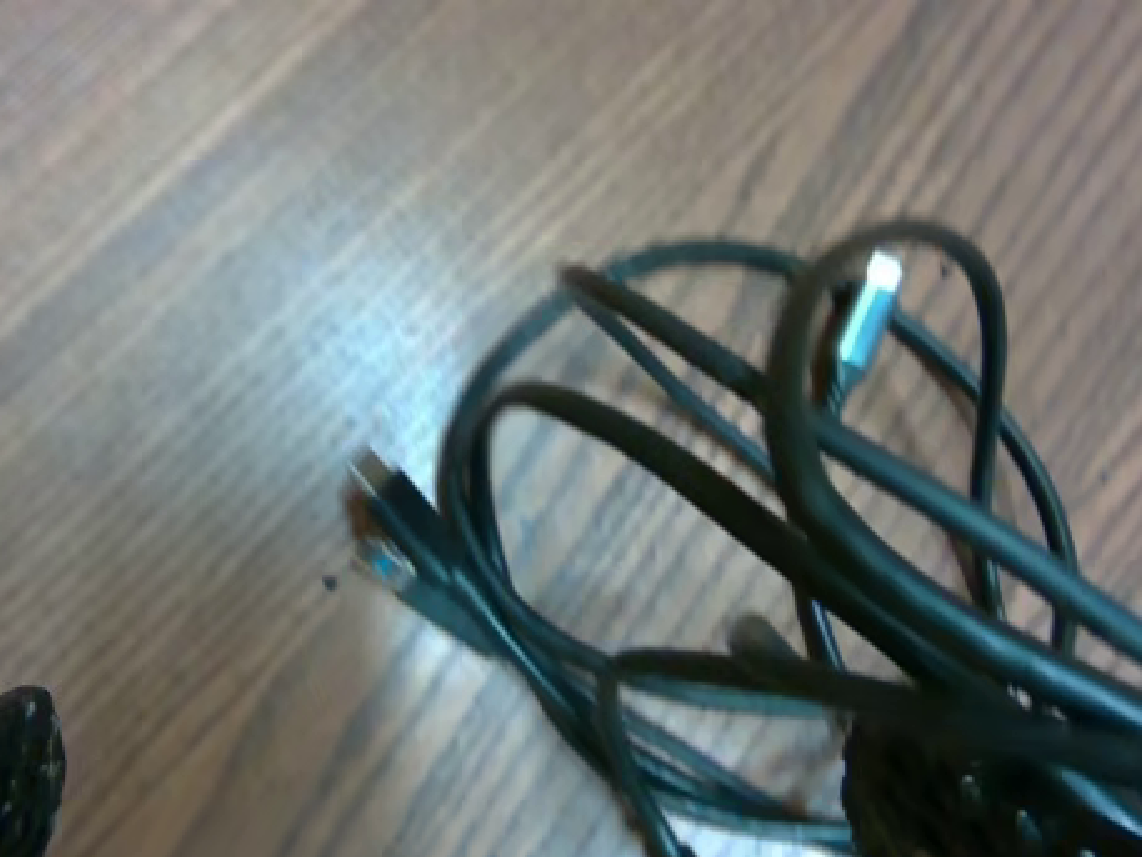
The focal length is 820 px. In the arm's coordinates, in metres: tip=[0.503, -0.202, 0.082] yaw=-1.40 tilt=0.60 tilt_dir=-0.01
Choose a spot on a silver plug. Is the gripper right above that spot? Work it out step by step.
Silver plug: at (870, 311)
Where the gripper would land: (411, 653)
Offset right in the image ≈ 0.111 m
Offset up in the image ≈ 0.082 m
Image right, in the arm's axes = (cos(yaw), sin(yaw)) = (cos(-1.40), sin(-1.40)) = (0.170, -0.985)
Image up, in the arm's axes = (-sin(yaw), cos(yaw)) = (0.985, 0.170)
Move = offset right × image right + offset up × image up = 0.111 × (0.170, -0.985) + 0.082 × (0.985, 0.170) = (0.100, -0.095) m
New position = tip + move = (0.503, -0.202) + (0.100, -0.095) = (0.603, -0.297) m
Length of the move = √(0.100² + (-0.095)²) = 0.138 m
Lined up (within 0.02 m)? 0.138 ≥ 0.02, so no
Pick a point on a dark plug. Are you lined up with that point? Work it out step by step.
Dark plug: at (388, 520)
Where the gripper would land: (411, 653)
Offset right in the image ≈ -0.006 m
Offset up in the image ≈ 0.028 m
Image right, in the arm's axes = (cos(yaw), sin(yaw)) = (cos(-1.40), sin(-1.40)) = (0.170, -0.985)
Image up, in the arm's axes = (-sin(yaw), cos(yaw)) = (0.985, 0.170)
Move = offset right × image right + offset up × image up = -0.006 × (0.170, -0.985) + 0.028 × (0.985, 0.170) = (0.027, 0.011) m
New position = tip + move = (0.503, -0.202) + (0.027, 0.011) = (0.530, -0.191) m
Length of the move = √(0.027² + 0.011²) = 0.029 m
Lined up (within 0.02 m)? 0.029 ≥ 0.02, so no
